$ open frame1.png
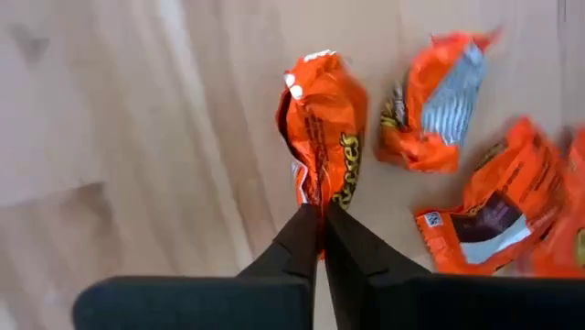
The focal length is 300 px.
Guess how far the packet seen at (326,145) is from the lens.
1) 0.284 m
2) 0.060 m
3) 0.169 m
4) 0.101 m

4) 0.101 m

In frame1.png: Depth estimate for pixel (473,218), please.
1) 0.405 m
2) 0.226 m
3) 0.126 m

3) 0.126 m

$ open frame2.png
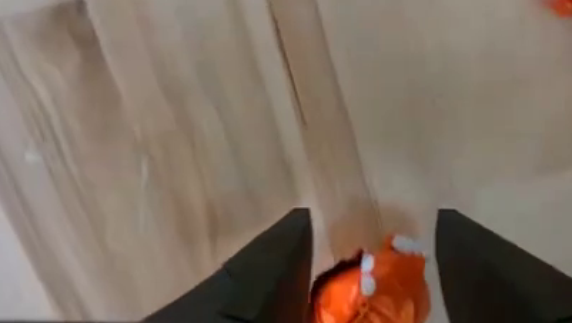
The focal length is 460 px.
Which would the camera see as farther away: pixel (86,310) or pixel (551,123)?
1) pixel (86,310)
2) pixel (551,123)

1) pixel (86,310)

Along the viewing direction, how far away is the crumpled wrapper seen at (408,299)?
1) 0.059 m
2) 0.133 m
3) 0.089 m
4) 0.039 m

2) 0.133 m

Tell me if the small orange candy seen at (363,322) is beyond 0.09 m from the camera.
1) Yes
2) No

1) Yes

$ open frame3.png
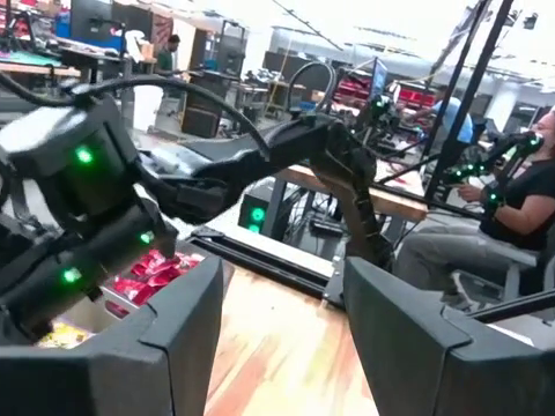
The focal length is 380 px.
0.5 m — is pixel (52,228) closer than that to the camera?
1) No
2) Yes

2) Yes

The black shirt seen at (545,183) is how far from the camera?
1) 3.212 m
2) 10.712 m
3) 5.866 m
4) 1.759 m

4) 1.759 m

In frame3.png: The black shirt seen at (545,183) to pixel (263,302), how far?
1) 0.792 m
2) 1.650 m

2) 1.650 m

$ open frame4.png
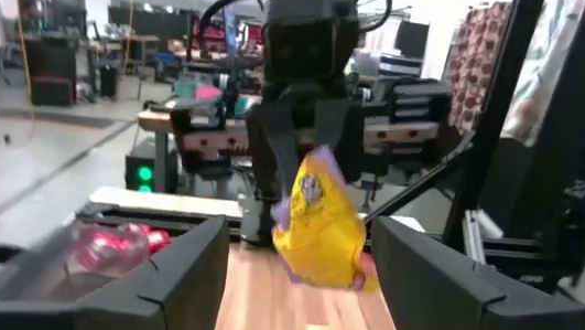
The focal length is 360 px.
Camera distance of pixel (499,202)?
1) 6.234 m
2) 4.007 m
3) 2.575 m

3) 2.575 m

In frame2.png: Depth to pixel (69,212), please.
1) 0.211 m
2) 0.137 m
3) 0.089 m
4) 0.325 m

2) 0.137 m

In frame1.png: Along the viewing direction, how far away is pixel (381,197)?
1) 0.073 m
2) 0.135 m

2) 0.135 m

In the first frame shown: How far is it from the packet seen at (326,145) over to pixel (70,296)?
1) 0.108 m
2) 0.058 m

1) 0.108 m

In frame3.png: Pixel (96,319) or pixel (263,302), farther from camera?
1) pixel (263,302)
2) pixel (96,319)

1) pixel (263,302)

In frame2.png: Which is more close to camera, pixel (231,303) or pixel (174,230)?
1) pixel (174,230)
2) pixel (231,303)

2) pixel (231,303)

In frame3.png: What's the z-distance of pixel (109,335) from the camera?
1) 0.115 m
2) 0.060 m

2) 0.060 m

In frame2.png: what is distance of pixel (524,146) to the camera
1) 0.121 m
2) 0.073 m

1) 0.121 m

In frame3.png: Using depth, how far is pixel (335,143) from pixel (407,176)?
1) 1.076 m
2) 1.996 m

2) 1.996 m

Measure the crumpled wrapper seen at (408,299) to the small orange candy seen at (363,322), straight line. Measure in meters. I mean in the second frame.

0.015 m.

